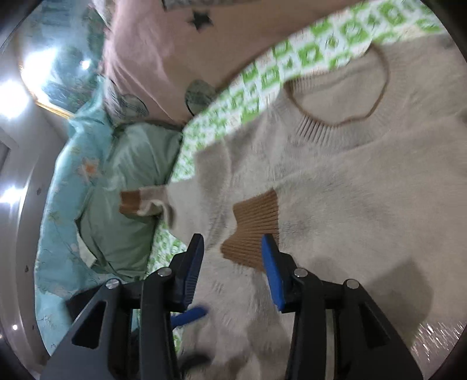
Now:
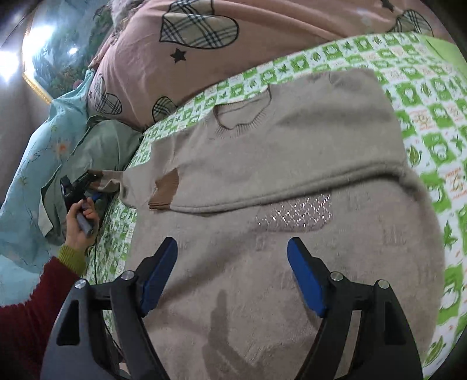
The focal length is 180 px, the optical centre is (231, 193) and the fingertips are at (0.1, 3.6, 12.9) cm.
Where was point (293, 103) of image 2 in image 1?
[442, 78]
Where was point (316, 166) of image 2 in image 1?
out of view
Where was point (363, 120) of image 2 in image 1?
out of view
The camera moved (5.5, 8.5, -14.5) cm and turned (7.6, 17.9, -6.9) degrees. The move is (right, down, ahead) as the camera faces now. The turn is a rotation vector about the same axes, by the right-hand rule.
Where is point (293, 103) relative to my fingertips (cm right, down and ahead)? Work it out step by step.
Match in image 1: (442, 78)
Lens distortion: too large to triangulate
Depth by eye ~ 24.5 cm
Right of the camera ~ 9.8 cm
Down from the camera ~ -14.1 cm
Offset = (right, down, depth) - fingertips = (9.8, -14.1, 24.5) - (0.1, 3.6, 12.9) = (9.7, -17.7, 11.6) cm
Is that point where the fingertips would close? no
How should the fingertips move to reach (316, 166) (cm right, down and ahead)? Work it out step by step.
Match in image 1: out of view, so can't triangulate
Depth by eye ~ 18.2 cm
Right of the camera ~ 9.4 cm
Down from the camera ~ -3.0 cm
Offset = (right, down, depth) - fingertips = (9.4, -3.0, 18.2) - (0.1, 3.6, 12.9) = (9.3, -6.6, 5.3) cm
Is that point where the fingertips would close? no
